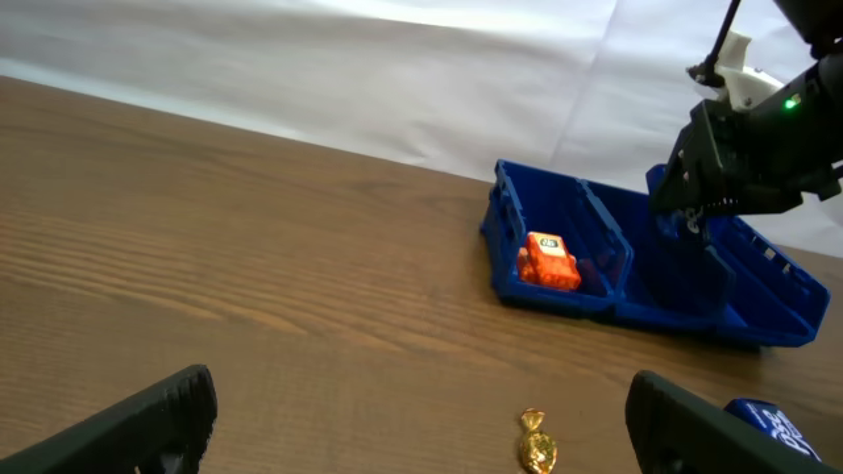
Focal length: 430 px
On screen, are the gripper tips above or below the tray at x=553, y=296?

The gripper tips appear below the tray at x=553, y=296 in the shot.

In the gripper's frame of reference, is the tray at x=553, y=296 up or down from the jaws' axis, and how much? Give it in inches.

Go 5.5 in down.

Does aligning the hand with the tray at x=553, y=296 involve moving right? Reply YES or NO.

YES

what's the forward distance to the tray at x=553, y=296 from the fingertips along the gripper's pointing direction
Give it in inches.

Something like 9.8 in.

